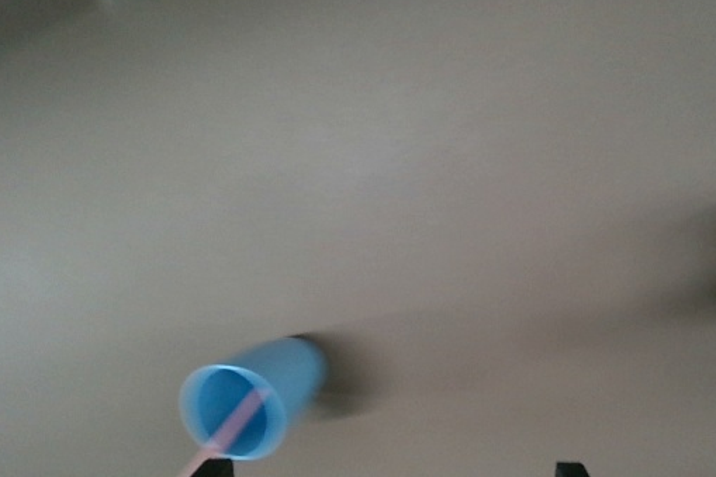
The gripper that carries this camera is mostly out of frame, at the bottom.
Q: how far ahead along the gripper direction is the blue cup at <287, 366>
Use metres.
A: 0.287 m.
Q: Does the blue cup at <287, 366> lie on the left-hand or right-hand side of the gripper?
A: Left.
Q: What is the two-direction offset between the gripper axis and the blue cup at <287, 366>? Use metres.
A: 0.111 m to the left; 0.048 m down.
